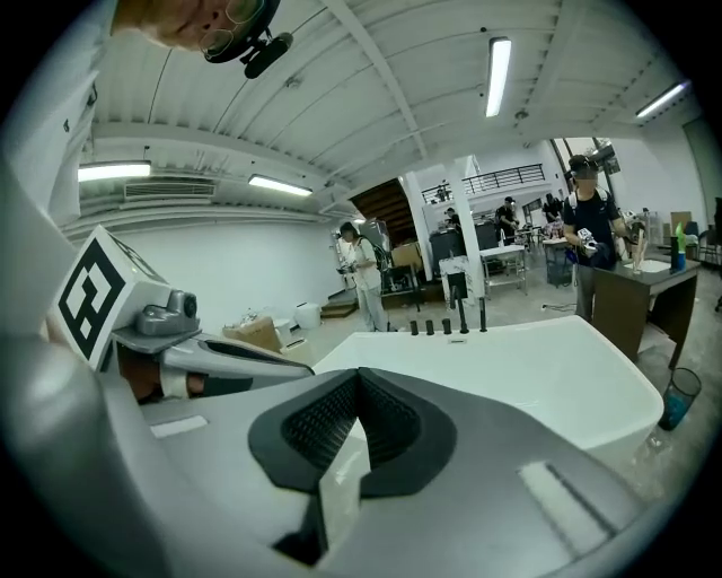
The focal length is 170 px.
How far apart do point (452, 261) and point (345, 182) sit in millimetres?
2604

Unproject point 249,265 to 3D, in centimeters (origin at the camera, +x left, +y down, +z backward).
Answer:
(218.3, -44.5, -304.8)

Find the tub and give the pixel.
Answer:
(518, 367)

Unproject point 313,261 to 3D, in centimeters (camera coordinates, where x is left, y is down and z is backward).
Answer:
(125.3, -72.3, -447.5)

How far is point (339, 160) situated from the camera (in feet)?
8.072

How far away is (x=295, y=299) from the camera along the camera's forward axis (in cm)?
383.5

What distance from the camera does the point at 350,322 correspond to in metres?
3.357

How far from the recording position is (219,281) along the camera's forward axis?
2529 mm

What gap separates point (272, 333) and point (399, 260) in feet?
8.611

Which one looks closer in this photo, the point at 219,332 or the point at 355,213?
the point at 219,332

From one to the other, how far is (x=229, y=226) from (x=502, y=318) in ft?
15.651

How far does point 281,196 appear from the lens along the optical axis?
3.114 meters

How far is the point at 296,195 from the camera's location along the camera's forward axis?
3276 mm

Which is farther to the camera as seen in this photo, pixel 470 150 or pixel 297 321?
pixel 297 321

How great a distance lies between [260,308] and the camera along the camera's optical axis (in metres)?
3.108

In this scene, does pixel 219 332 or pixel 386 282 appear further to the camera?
pixel 386 282

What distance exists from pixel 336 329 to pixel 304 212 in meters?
2.861

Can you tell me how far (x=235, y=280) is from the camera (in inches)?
109.18
